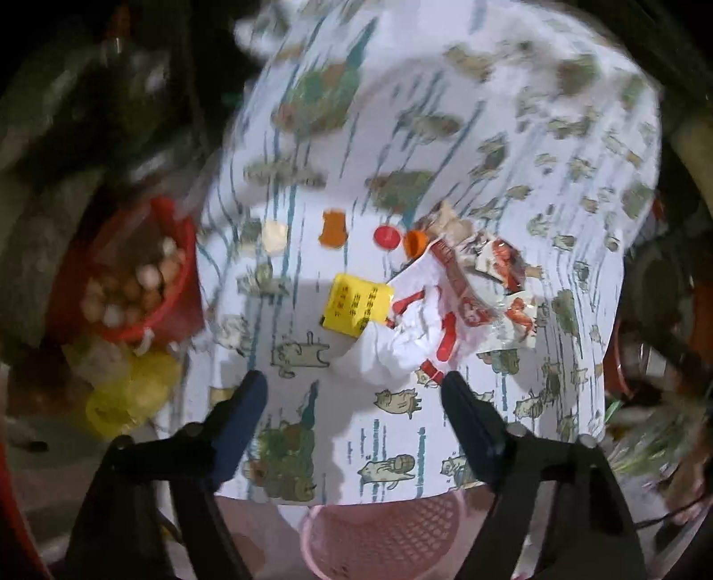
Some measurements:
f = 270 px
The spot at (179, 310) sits 0.34 m from the camera.
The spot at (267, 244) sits 0.26 m from the camera.
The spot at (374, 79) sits 0.14 m from the camera.
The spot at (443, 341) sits 0.25 m from the camera.
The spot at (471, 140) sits 0.19 m from the camera.
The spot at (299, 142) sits 0.18 m from the camera.
